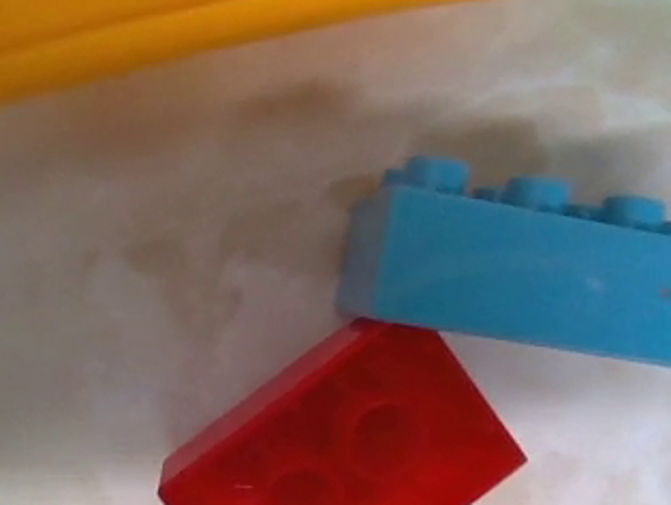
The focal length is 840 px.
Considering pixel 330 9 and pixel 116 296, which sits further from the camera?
pixel 116 296

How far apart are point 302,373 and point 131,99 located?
0.054 metres

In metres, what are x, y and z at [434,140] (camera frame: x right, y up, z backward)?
(0.017, 0.020, -0.151)

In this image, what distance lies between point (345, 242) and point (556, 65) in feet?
0.164

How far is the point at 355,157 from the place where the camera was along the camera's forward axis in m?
0.149

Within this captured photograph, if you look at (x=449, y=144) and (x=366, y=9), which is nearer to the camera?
(x=366, y=9)

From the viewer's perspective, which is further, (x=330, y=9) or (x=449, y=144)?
(x=449, y=144)

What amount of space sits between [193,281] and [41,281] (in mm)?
25

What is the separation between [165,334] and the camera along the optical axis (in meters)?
0.143

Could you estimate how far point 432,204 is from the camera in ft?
0.389

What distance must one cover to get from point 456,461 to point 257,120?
66 mm

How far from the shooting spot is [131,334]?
0.466 ft

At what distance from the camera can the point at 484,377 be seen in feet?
0.499

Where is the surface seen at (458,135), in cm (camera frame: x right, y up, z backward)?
(2.2, 2.0, -15.2)

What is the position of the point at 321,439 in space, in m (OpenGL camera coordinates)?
(-0.002, -0.028, -0.126)

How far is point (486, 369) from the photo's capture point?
152 millimetres

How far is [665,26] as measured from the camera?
15.8cm

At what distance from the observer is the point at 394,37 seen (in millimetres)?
150

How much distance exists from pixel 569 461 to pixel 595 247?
0.169 feet

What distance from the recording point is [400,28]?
0.150 metres

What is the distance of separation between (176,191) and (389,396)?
0.166 ft
